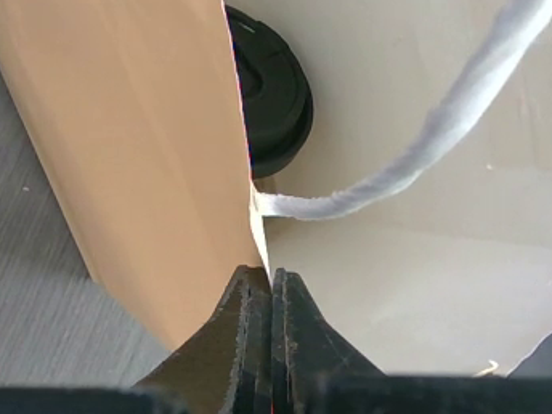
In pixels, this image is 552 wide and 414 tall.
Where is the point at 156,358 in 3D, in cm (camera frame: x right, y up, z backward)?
(-7.5, -9.5, -39.5)

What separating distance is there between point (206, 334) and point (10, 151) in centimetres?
29.3

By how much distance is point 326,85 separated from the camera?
11.11 inches

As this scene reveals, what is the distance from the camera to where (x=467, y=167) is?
0.732 ft

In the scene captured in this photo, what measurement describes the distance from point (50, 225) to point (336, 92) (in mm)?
189

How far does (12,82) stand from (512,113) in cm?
24.6

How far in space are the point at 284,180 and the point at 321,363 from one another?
0.741ft

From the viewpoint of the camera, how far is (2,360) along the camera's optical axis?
356 millimetres

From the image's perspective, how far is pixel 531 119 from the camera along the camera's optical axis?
20.7 centimetres

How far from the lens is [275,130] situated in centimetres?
27.6

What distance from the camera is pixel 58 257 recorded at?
14.45 inches

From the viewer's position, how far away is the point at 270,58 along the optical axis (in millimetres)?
284

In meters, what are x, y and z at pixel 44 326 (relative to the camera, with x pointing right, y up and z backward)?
(-0.134, -0.069, -0.365)

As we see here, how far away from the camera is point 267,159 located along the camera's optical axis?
280 mm

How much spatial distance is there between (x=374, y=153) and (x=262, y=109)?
52mm

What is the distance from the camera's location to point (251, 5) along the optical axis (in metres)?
0.299

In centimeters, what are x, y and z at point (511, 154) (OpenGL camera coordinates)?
(7.9, 1.8, -21.1)
